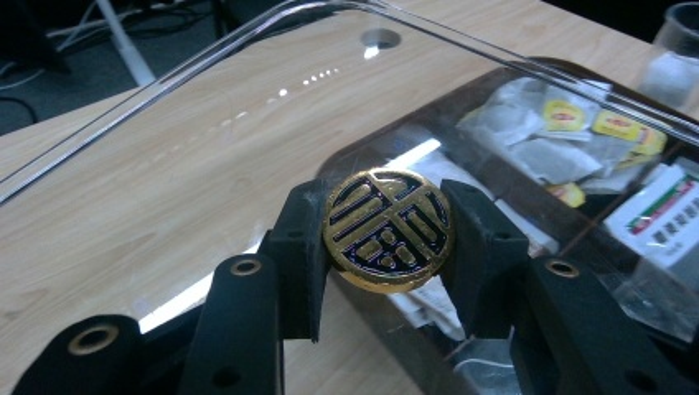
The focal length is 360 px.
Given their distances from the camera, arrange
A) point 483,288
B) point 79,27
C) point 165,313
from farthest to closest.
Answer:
point 79,27 > point 165,313 > point 483,288

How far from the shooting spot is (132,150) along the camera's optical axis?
12.54 inches

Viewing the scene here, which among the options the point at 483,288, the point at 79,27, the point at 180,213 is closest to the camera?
the point at 483,288

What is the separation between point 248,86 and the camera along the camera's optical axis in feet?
1.237

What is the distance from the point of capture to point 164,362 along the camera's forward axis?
63 mm

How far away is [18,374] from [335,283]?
187 millimetres

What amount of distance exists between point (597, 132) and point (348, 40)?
0.958 feet

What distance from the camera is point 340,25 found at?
1.505ft

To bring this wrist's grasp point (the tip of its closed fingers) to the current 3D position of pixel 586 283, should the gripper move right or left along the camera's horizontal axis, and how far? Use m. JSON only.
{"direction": "right", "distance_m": 0.034}

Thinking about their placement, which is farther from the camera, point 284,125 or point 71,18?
point 71,18

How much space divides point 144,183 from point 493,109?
0.937 ft

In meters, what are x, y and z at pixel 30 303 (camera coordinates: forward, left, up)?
(0.229, 0.205, -0.068)

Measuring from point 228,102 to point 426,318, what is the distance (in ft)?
0.935

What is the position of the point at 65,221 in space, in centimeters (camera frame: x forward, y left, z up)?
(27.0, 21.7, -1.8)

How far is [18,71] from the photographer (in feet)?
4.794

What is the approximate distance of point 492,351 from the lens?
6.31 inches

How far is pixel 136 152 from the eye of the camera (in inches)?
12.46

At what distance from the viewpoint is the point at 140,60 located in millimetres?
1484

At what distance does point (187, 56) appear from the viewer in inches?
61.07

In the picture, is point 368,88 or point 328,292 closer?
point 328,292

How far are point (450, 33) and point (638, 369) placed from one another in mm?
463

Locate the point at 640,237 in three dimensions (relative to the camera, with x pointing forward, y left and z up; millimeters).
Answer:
(197, -161, -22)

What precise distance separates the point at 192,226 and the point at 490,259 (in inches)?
9.53

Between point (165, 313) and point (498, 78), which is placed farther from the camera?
point (498, 78)

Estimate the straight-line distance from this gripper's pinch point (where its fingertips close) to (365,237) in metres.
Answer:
0.023

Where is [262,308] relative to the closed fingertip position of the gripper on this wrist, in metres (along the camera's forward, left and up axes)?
(-0.053, 0.024, -0.011)

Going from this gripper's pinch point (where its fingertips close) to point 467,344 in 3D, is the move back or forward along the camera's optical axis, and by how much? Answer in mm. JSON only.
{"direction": "forward", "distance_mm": 48}
